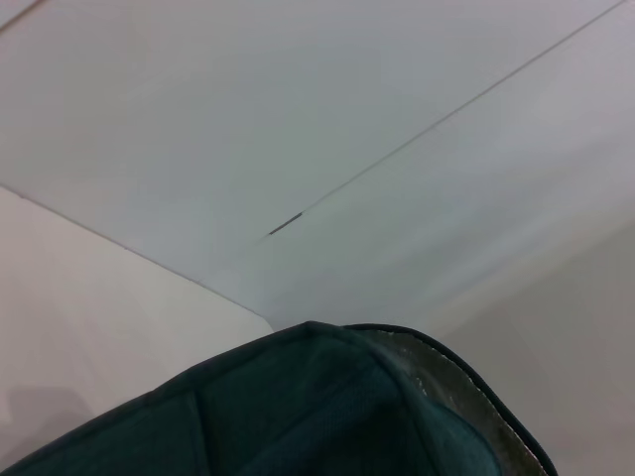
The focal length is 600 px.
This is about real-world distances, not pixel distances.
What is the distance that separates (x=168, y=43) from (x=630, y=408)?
1.494 meters

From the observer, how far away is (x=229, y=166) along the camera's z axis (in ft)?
1.740

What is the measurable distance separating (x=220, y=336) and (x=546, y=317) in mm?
1149

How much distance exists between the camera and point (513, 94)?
0.665 meters

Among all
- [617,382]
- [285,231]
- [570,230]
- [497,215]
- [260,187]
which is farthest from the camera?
[617,382]

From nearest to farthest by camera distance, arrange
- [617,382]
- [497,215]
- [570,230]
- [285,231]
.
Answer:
1. [285,231]
2. [497,215]
3. [570,230]
4. [617,382]

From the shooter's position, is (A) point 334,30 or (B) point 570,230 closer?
(A) point 334,30

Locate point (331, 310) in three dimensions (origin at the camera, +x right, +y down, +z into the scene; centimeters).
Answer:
(3.3, 11.5, 98.7)

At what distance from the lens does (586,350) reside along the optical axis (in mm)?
1528

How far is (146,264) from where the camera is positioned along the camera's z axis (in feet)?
1.934

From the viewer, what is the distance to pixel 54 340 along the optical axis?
38.2 centimetres

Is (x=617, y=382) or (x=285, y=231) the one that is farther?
(x=617, y=382)

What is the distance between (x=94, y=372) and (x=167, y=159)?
17.6 centimetres

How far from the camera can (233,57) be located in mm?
427

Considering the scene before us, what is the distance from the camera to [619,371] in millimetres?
1501

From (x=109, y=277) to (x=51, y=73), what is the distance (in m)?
0.187

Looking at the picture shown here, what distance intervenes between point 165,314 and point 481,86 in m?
0.387

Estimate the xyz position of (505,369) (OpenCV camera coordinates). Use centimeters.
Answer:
(50.2, 33.3, 157.3)

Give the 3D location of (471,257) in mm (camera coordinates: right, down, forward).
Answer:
(292, 30, 1102)

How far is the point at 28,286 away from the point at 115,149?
119 millimetres

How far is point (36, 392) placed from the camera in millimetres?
336

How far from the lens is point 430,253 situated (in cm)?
97.2
